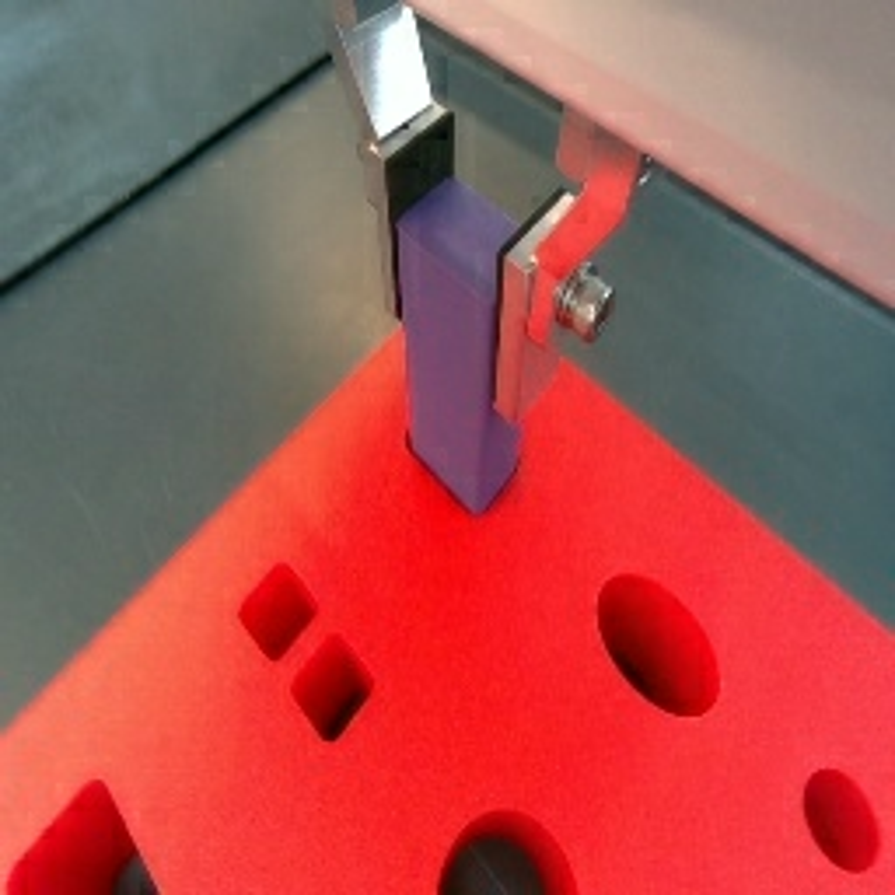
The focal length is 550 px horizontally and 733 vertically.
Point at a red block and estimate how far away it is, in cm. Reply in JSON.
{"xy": [281, 753], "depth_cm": 14.4}
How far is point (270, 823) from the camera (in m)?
0.137
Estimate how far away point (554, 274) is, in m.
0.108
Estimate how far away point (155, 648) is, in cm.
15.7
